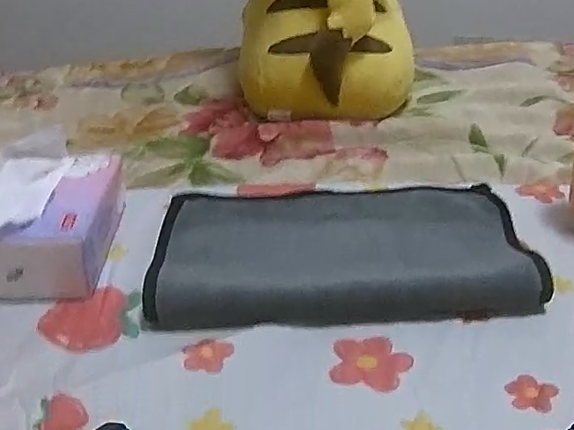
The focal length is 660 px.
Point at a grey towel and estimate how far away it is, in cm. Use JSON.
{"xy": [320, 254], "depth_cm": 50.1}
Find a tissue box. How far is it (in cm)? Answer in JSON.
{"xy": [46, 258], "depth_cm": 43.9}
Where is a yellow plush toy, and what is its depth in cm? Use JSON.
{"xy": [325, 48], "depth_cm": 73.6}
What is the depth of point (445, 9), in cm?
174.5
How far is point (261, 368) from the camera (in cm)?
41.2
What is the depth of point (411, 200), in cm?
59.5
